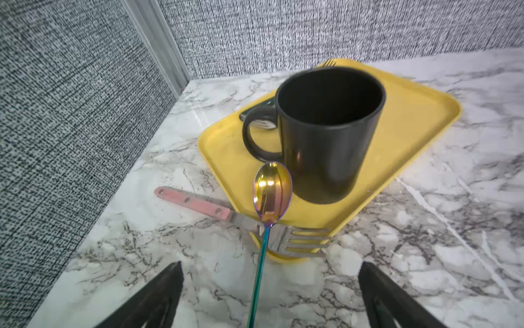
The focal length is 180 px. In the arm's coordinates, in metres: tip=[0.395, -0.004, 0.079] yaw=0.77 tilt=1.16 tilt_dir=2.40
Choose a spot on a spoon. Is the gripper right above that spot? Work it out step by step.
Spoon: at (271, 185)
Going straight down, the gripper lands at: (278, 291)
Error right in the image ≈ -0.001 m
Error up in the image ≈ 0.075 m
Image right, in the arm's axes = (cos(yaw), sin(yaw)) = (cos(0.77), sin(0.77)) = (0.718, 0.696)
Image up, in the arm's axes = (-sin(yaw), cos(yaw)) = (-0.696, 0.718)
Move = error right × image right + error up × image up = -0.001 × (0.718, 0.696) + 0.075 × (-0.696, 0.718) = (-0.053, 0.053) m
Goal = tip + move = (0.395, -0.004) + (-0.053, 0.053) = (0.342, 0.049) m
Distance to move = √((-0.053)² + 0.053²) = 0.075 m
Lined up (within 0.02 m)? 0.075 ≥ 0.02, so no
